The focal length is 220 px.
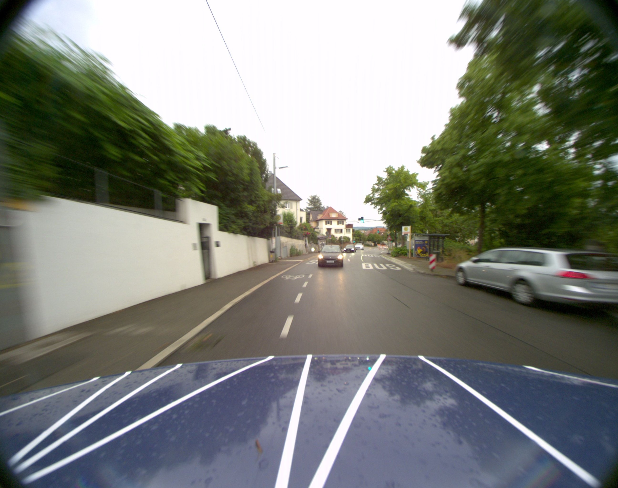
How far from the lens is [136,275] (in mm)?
5232

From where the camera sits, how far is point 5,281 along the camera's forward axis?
3.05m

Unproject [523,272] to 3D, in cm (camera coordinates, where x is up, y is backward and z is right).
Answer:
(-67, -546, 537)

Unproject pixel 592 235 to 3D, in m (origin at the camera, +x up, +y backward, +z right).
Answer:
(0.55, -10.98, 14.27)

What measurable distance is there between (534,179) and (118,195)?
14290 millimetres

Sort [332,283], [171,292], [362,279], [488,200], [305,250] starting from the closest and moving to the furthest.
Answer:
[171,292]
[332,283]
[362,279]
[488,200]
[305,250]

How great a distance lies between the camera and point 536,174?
8266 millimetres

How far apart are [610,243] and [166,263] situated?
64.7 ft

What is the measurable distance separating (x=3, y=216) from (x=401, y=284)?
9.97 meters

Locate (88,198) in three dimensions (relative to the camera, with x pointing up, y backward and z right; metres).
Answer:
(1.31, -5.92, -6.06)

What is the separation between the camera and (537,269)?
536cm

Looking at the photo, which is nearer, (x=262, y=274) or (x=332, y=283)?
(x=332, y=283)

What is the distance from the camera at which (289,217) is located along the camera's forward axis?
23286 millimetres

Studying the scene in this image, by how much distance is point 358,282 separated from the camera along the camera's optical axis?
9.05 metres

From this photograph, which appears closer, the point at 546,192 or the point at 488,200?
the point at 546,192

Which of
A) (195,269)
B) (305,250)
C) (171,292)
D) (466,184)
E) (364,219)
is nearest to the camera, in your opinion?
(171,292)

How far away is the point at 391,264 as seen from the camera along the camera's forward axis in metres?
17.5

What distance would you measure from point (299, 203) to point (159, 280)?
41603 mm

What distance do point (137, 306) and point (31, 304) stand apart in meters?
1.94

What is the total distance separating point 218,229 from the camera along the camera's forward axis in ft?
32.1

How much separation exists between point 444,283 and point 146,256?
10590 millimetres

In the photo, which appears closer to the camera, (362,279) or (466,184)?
(362,279)

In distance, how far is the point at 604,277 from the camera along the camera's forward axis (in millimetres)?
4502
